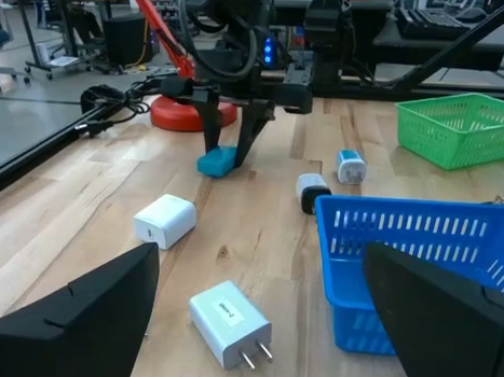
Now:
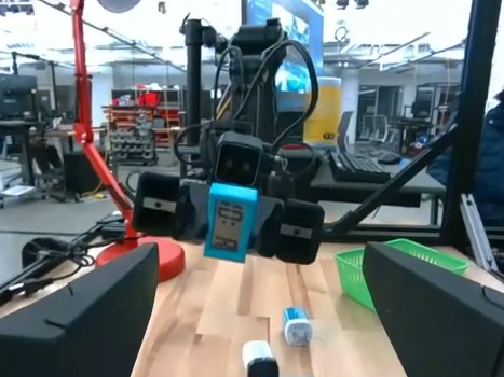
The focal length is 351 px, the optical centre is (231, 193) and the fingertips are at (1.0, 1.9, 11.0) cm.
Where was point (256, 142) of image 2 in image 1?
out of view
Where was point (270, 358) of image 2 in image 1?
[324, 186]
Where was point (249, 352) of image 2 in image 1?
[303, 182]
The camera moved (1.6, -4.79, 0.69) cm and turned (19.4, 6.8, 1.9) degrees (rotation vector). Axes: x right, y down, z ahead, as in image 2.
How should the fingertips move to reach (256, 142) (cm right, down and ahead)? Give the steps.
Match in image 1: out of view, so can't triangulate
Estimated depth ~ 35.6 cm
Right of the camera = (x - centre x) * depth / focal length = (256 - 231) * 35.6 / 351 = 2.5 cm
Down from the camera = (y - centre y) * depth / focal length = (142 - 193) * 35.6 / 351 = -5.2 cm
Offset = (right, down, depth) - fingertips = (2.5, -5.2, 35.6) - (1.0, 1.9, 11.0) = (1.5, -7.1, 24.6) cm
Would the fingertips close on that exact spot? no
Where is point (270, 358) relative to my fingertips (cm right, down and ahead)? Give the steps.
Match in image 1: (324, 186)
Lens distortion: small
Without the rotation = (324, 186) rotated by (-19.4, -6.8, -1.9) degrees = (285, 305)
Shift in y = 305 - 358 = -53 px
Pixels from centre = 305 - 193 = 112 px
Depth = (focal length * move down - pixels from centre * move ahead) / shift = (351 * (-4.79) - 112 * 0.69) / (-53) = (-1681.29 - 77.28) / (-53) = -1758.57 / (-53) = 33.2 cm
Right of the camera = (x - centre x) * depth / focal length = (270 - 231) * 33.2 / 351 = 3.7 cm
Down from the camera = (y - centre y) * depth / focal length = (358 - 193) * 33.2 / 351 = 15.6 cm
Offset = (right, down, depth) - fingertips = (3.7, 15.6, 33.2) - (1.0, 1.9, 11.0) = (2.7, 13.7, 22.2) cm
Would the fingertips close on that exact spot? no
